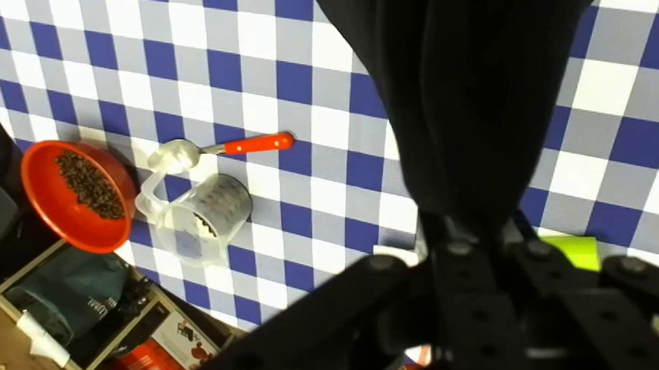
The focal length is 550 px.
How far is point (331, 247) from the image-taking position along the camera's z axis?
649 mm

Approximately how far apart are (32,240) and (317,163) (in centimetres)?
146.4

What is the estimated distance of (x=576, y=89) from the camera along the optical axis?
441 mm

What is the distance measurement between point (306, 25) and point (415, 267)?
43.1 centimetres

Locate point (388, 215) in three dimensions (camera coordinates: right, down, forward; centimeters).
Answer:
(6.4, 3.3, 59.1)

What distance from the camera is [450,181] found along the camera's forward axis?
0.154 m

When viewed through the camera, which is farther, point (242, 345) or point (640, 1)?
point (640, 1)

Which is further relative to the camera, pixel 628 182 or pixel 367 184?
pixel 367 184

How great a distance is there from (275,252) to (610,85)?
430 mm

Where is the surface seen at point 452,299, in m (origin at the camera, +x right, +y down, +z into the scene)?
(0.023, 0.022, 0.103)

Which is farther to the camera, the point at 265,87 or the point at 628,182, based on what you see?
the point at 265,87

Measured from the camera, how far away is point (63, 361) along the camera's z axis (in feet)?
5.528

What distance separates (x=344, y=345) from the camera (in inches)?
4.02

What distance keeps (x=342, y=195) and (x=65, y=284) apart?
4.760ft

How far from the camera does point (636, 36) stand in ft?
1.324

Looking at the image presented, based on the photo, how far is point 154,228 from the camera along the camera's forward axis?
77.4cm

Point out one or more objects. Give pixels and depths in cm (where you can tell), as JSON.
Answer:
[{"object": "cloth", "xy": [475, 45]}, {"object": "red bowl", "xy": [55, 212], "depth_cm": 76.8}, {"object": "clear measuring cup", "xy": [207, 219]}, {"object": "table", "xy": [304, 82], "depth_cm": 55.0}, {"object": "red-handled spoon", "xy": [259, 143], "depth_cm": 60.6}]

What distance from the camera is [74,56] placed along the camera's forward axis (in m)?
0.667
